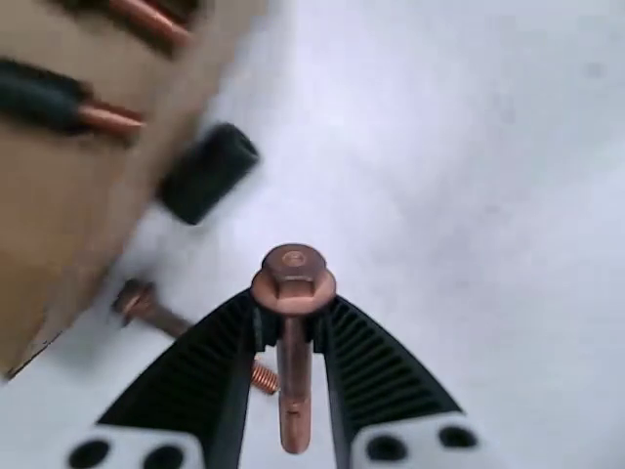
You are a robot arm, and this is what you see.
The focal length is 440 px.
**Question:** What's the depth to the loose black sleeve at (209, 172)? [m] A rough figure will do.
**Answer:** 0.15 meters from the camera.

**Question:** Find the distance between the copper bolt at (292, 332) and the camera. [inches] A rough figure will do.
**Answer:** Its depth is about 5 inches.

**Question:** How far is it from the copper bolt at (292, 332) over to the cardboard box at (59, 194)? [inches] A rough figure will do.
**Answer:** I'd say 5 inches.

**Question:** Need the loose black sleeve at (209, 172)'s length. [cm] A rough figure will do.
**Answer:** Estimated 4 centimeters.

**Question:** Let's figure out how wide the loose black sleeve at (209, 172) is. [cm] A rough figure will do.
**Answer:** The loose black sleeve at (209, 172): about 2 centimeters.

